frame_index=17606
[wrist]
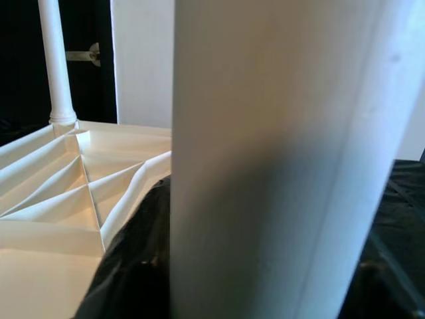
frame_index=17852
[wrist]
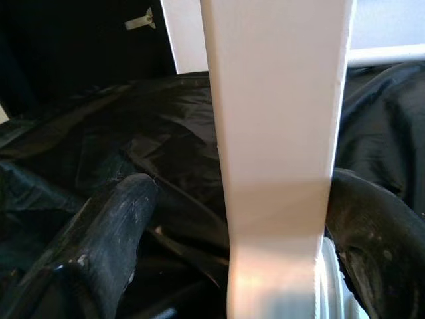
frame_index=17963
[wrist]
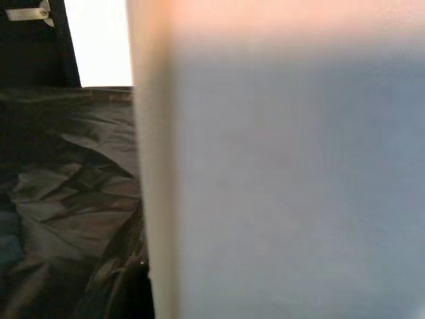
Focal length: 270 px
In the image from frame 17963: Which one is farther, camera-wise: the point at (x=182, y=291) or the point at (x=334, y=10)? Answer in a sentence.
Given the point at (x=182, y=291) and the point at (x=334, y=10), the farther one from the lens is the point at (x=182, y=291).
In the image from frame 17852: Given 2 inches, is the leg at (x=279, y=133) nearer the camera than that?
No.
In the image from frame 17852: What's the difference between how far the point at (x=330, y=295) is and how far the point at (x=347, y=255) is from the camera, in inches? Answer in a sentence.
Subtracting the depth of the point at (x=347, y=255) from that of the point at (x=330, y=295) gives 1.4 inches.
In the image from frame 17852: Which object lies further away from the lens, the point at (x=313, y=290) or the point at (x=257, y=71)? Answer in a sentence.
Between the point at (x=313, y=290) and the point at (x=257, y=71), the object deeper in the scene is the point at (x=313, y=290).
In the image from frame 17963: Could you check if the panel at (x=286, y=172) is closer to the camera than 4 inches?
Yes.
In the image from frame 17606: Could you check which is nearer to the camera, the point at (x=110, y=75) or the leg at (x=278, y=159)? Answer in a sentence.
Between the leg at (x=278, y=159) and the point at (x=110, y=75), the nearer to the camera turns out to be the leg at (x=278, y=159).
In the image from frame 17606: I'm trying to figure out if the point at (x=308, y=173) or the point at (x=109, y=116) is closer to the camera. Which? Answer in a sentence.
Between the point at (x=109, y=116) and the point at (x=308, y=173), the nearer to the camera turns out to be the point at (x=308, y=173).
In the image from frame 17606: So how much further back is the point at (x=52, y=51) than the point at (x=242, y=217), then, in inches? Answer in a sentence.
Along the optical axis, the point at (x=52, y=51) is offset behind the point at (x=242, y=217) by 15.7 inches.
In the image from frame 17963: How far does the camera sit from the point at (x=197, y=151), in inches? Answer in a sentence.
The point at (x=197, y=151) sits 2.1 inches from the camera.
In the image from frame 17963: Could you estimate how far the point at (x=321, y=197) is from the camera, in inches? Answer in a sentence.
The camera is separated from the point at (x=321, y=197) by 2.2 inches.
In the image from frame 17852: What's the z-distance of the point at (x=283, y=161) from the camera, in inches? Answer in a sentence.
The distance between the camera and the point at (x=283, y=161) comes out to 3.1 inches.
